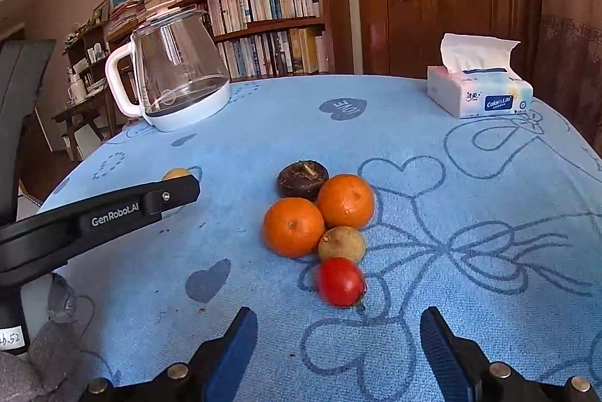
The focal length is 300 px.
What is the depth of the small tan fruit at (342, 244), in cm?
18.3
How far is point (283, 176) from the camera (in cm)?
22.8
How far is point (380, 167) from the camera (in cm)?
25.4
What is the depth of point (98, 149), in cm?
37.4
